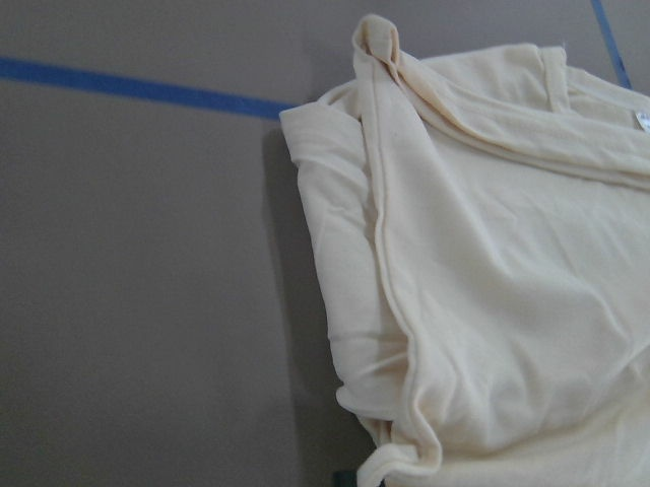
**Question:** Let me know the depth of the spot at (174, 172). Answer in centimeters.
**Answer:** 20.1 cm.

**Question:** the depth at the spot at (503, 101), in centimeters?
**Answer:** 26.1 cm.

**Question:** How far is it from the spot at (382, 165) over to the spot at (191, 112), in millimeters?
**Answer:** 90 mm.

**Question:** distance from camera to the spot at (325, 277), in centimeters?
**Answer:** 19.2 cm.

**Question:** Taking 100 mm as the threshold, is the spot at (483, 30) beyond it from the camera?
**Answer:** Yes.

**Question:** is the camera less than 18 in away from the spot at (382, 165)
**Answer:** Yes.

